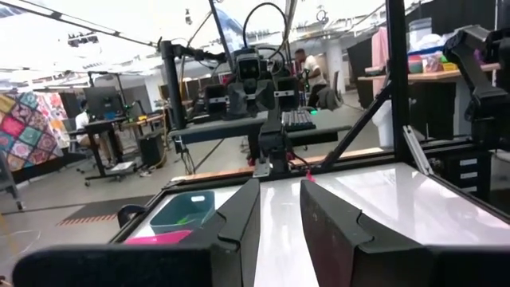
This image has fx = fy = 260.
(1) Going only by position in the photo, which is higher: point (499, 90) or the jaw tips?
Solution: point (499, 90)
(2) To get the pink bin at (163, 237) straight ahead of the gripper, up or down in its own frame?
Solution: down
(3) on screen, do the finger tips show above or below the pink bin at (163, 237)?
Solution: above
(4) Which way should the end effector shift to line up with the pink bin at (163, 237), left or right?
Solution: left
